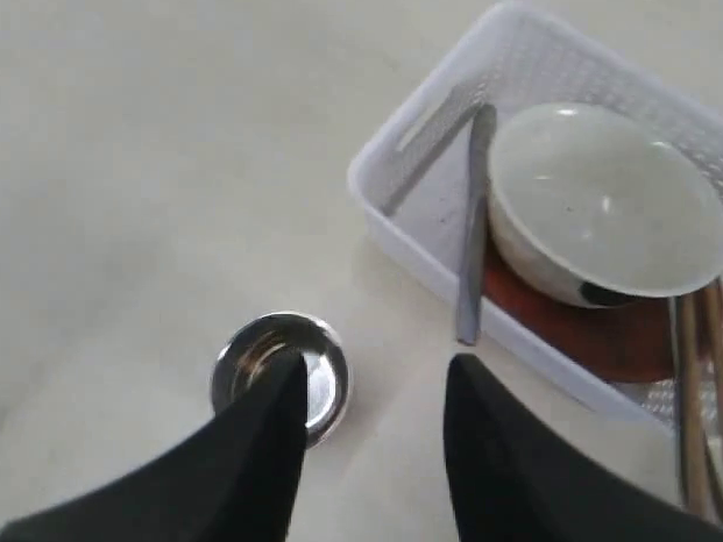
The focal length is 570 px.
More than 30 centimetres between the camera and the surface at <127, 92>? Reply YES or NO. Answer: YES
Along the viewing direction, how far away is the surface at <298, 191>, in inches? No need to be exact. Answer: 15 inches
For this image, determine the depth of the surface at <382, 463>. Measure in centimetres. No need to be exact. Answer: 34 centimetres
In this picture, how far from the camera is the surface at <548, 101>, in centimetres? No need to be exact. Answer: 36 centimetres
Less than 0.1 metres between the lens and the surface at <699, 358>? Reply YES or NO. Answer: NO
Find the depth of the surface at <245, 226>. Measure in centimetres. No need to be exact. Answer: 38 centimetres
